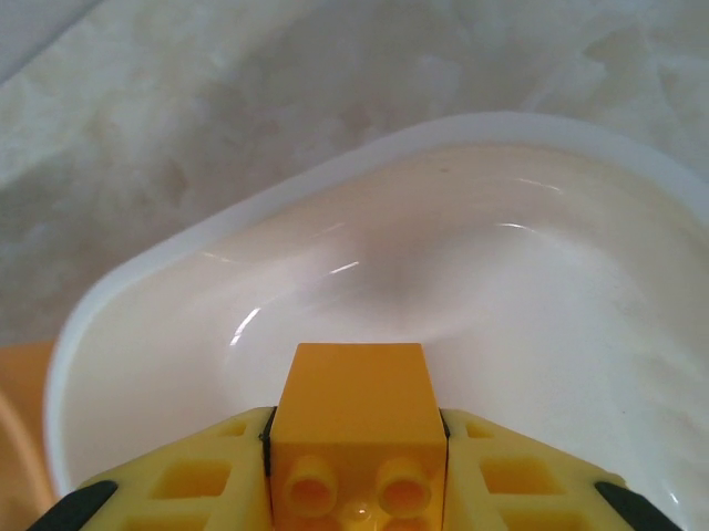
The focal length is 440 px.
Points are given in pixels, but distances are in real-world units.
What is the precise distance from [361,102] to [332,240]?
4.8 centimetres

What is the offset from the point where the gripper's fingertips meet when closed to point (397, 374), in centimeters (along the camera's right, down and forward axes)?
(0.8, -1.3, 0.0)

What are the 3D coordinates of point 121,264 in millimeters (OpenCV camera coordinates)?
(-100, -2, 186)

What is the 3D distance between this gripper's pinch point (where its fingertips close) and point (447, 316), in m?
0.058

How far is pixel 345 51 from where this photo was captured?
14.7 centimetres

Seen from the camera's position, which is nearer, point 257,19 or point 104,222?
point 257,19

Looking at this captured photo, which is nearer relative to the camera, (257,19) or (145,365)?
(145,365)

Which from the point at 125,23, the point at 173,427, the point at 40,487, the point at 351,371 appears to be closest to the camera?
the point at 351,371

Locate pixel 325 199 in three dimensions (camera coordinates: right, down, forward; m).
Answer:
(-0.010, -0.024, 0.150)

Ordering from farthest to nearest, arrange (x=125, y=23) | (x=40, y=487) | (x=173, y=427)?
(x=125, y=23) > (x=173, y=427) > (x=40, y=487)

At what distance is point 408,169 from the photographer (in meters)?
0.141

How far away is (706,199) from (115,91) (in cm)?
21.4

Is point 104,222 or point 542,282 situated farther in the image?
point 104,222

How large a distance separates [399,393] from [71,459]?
0.306 ft

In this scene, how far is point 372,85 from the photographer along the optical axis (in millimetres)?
145

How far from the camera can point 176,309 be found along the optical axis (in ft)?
0.456

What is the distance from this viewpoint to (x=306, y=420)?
78 millimetres

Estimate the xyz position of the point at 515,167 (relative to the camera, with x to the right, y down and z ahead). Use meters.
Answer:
(0.048, -0.031, 0.131)

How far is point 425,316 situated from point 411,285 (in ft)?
0.036

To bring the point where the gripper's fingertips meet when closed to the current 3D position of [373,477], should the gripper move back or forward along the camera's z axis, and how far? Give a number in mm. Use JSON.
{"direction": "back", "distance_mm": 20}

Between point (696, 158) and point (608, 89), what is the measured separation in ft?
0.099

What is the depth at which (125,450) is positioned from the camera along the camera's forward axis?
0.129 metres

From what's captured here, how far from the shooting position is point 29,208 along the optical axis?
0.667 ft

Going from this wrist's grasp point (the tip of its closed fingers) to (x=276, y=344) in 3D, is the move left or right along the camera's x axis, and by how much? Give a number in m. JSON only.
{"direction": "left", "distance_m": 0.029}

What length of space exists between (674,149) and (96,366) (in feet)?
0.558

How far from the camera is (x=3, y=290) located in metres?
0.212

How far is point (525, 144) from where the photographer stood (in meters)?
0.131
